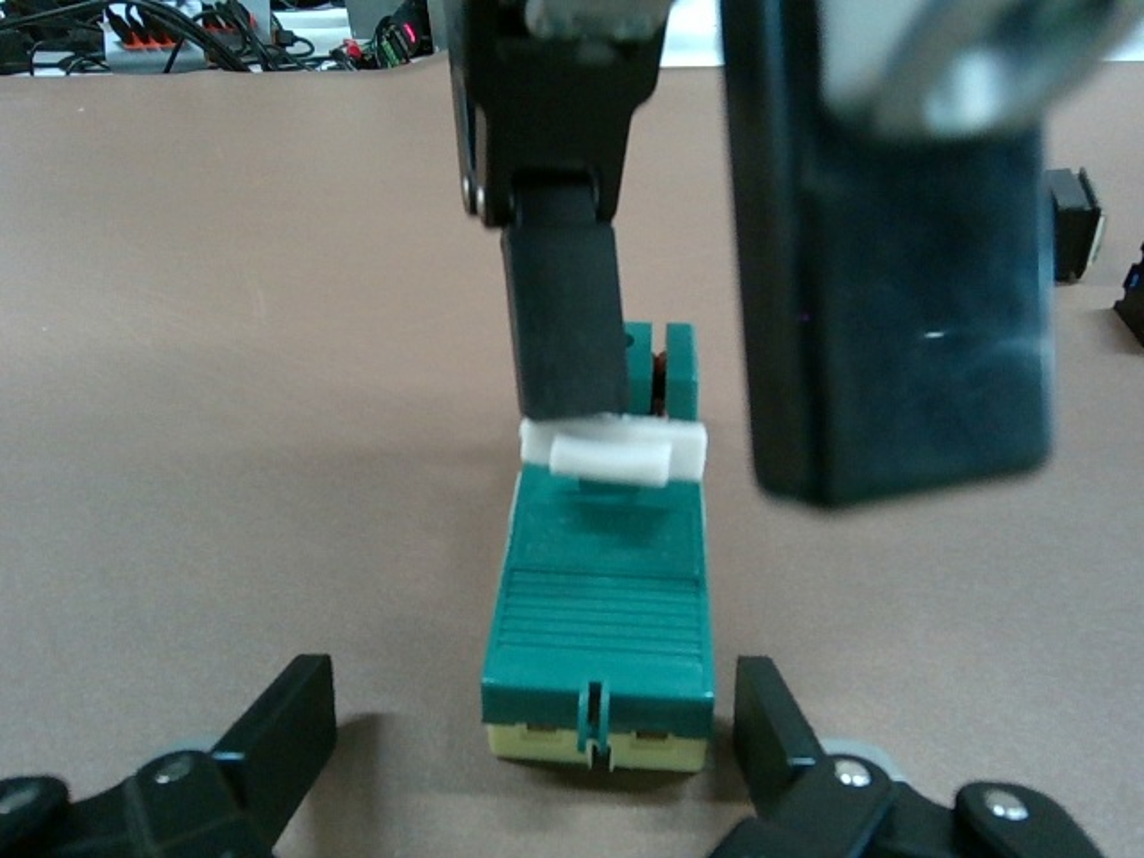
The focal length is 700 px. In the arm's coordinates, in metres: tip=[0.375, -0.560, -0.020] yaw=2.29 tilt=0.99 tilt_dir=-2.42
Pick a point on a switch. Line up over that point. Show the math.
Switch: at (605, 608)
Where the gripper would land: (534, 698)
Error right in the picture ≈ 0.017 m
Error up in the picture ≈ -0.004 m
Picture right, in the arm's axes = (cos(yaw), sin(yaw)) = (cos(2.29), sin(2.29)) = (-0.659, 0.752)
Picture up, in the arm's axes = (-sin(yaw), cos(yaw)) = (-0.752, -0.659)
Move = error right × picture right + error up × picture up = 0.017 × (-0.659, 0.752) + (-0.004) × (-0.752, -0.659) = (-0.008, 0.015) m
New position = tip + move = (0.375, -0.560) + (-0.008, 0.015) = (0.367, -0.545) m
Distance to move = √((-0.008)² + 0.015²) = 0.017 m
Already lined up (within 0.02 m)? 0.017 < 0.02, so yes
